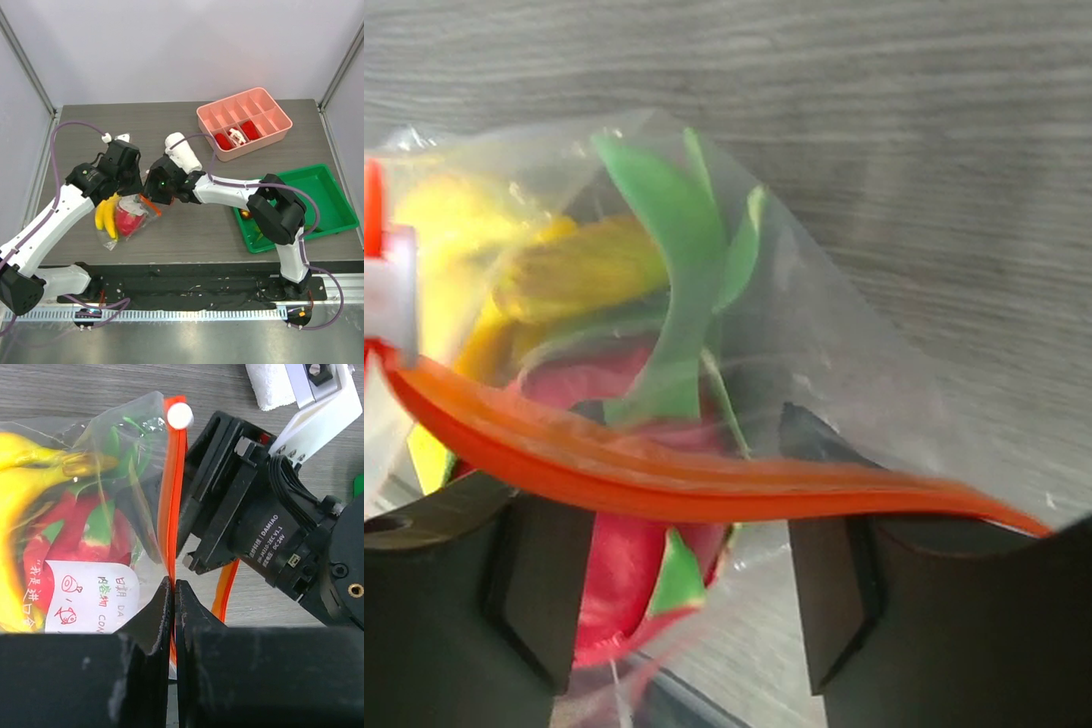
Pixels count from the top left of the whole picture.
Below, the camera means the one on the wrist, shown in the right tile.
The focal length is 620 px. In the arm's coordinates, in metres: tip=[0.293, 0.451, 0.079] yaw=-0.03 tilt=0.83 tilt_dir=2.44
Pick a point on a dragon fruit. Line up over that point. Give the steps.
Dragon fruit: pixel (611, 594)
Going straight down, the gripper lands at: (805, 357)
Gap right in the picture ≈ -0.004 m
Gap up in the picture ≈ -0.038 m
Picture right, in the arm's axes = (cos(yaw), sin(yaw)) = (cos(-0.03), sin(-0.03)) = (1.000, -0.030)
Picture up, in the arm's axes = (-sin(yaw), cos(yaw)) = (0.030, 1.000)
Move = gap right × picture right + gap up × picture up = -0.004 × (1.000, -0.030) + (-0.038) × (0.030, 1.000) = (-0.005, -0.038) m
New position = tip + move = (0.293, 0.451) + (-0.005, -0.038) = (0.288, 0.413) m
Distance to move = √((-0.005)² + (-0.038)²) = 0.038 m
Already lined up (within 0.02 m)? 0.038 ≥ 0.02, so no
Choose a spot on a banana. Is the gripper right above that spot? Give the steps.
Banana: pixel (532, 269)
Going straight down, the gripper lands at: (805, 357)
Gap right in the picture ≈ -0.066 m
Gap up in the picture ≈ 0.025 m
Picture right, in the arm's axes = (cos(yaw), sin(yaw)) = (cos(-0.03), sin(-0.03)) = (1.000, -0.030)
Picture up, in the arm's axes = (-sin(yaw), cos(yaw)) = (0.030, 1.000)
Move = gap right × picture right + gap up × picture up = -0.066 × (1.000, -0.030) + 0.025 × (0.030, 1.000) = (-0.065, 0.027) m
New position = tip + move = (0.293, 0.451) + (-0.065, 0.027) = (0.228, 0.478) m
Distance to move = √((-0.065)² + 0.027²) = 0.070 m
Lined up (within 0.02 m)? 0.070 ≥ 0.02, so no
